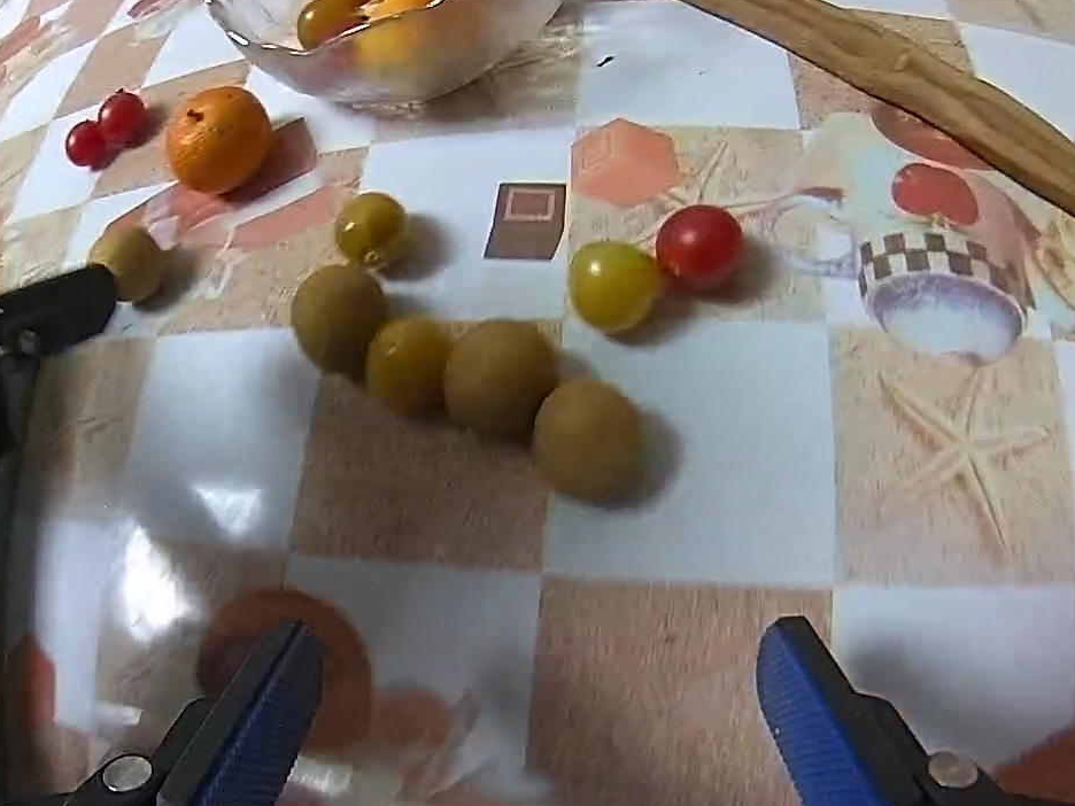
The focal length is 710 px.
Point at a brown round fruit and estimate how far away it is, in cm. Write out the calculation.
Position in the image: (500, 370)
Opposite edges: (485, 436), (514, 320)
Apparent size = √((514 − 485)² + (436 − 320)²) = 120 px
True size ≈ 2.6 cm
Depth = focal length × true size / apparent size = 710 × 2.6 / 120 = 15.4 cm
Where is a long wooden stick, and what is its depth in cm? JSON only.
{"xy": [844, 43], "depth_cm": 17.4}
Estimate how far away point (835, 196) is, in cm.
17.0
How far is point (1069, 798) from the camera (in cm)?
11.6
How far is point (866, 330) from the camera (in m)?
0.158
